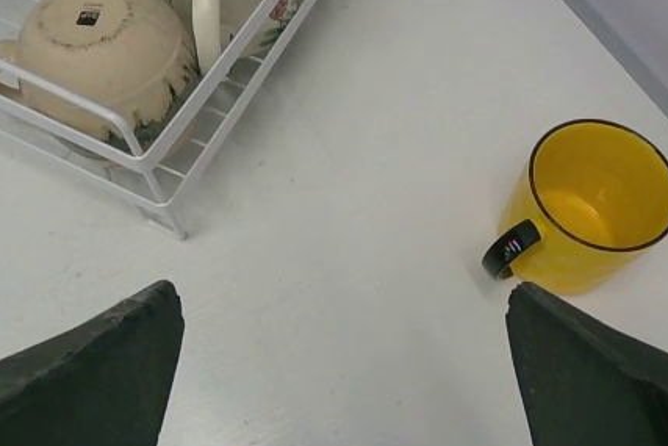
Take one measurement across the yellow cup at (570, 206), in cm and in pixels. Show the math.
True size: about 8.8 cm
Edges: (520, 183), (650, 245)
Size in pixels = sqrt((650 - 520)^2 + (245 - 183)^2) = 144 px
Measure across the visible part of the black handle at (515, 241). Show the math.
True size: about 3.8 cm
Edges: (490, 273), (532, 222)
Size in pixels = sqrt((532 - 490)^2 + (273 - 222)^2) = 66 px
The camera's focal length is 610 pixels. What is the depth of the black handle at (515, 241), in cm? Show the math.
Depth = focal length * true size / size in pixels = 610 * 3.8 / 66 = 35.1 cm
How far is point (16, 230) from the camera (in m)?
0.414
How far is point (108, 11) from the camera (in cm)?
32.7
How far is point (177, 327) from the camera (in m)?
0.148
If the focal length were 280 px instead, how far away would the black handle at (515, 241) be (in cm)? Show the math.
Depth = focal length * true size / size in pixels = 280 * 3.8 / 66 = 16.1 cm
